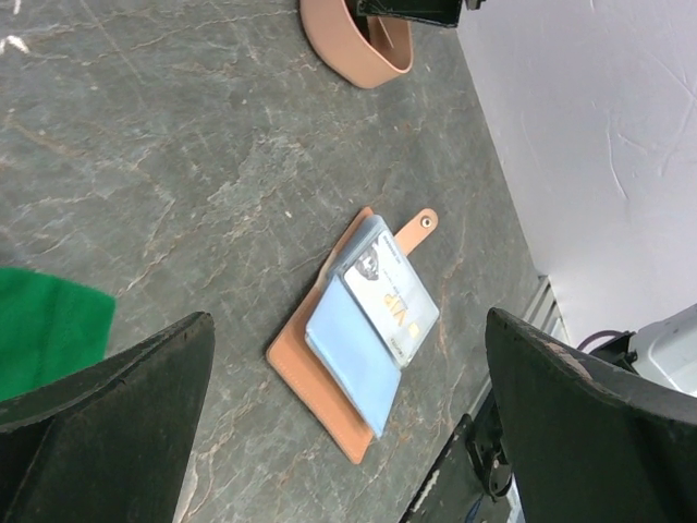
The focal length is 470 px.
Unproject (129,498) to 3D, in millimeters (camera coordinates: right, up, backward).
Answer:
(-43, -47, -92)

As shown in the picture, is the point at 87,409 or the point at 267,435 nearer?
the point at 87,409

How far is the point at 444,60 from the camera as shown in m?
0.594

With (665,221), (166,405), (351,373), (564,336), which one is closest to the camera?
(166,405)

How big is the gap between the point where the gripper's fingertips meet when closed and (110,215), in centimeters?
13.1

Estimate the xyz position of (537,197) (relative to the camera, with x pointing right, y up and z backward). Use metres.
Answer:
(0.282, 0.095, -0.700)

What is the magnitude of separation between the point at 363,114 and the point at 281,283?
0.190 metres

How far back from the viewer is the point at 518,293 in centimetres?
61.6

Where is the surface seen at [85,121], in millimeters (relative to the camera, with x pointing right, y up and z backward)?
(-119, 63, -213)

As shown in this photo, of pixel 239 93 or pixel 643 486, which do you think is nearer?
pixel 643 486

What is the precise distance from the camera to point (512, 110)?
677 millimetres

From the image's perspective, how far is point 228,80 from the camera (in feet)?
0.947

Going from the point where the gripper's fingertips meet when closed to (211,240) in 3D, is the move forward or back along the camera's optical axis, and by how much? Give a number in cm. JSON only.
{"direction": "forward", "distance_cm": 10.4}

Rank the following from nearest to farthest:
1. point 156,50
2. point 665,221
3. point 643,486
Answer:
point 643,486, point 156,50, point 665,221

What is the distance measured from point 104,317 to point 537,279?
2.113 ft

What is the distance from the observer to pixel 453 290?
46.9 cm

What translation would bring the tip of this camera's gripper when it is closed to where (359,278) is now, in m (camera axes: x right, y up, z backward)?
(0.008, 0.008, -0.169)

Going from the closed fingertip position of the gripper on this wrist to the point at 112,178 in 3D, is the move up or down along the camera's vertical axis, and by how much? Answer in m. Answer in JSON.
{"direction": "up", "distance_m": 0.058}

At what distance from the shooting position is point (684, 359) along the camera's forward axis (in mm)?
379

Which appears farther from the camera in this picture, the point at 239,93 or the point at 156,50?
the point at 239,93

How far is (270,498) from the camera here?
0.809ft

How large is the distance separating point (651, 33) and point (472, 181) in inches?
11.21

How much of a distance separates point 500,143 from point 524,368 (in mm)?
649

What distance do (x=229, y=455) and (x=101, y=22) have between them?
22.2cm

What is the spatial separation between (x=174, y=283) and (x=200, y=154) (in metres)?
0.076

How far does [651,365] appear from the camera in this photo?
1.284 feet

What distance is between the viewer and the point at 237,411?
0.243 metres
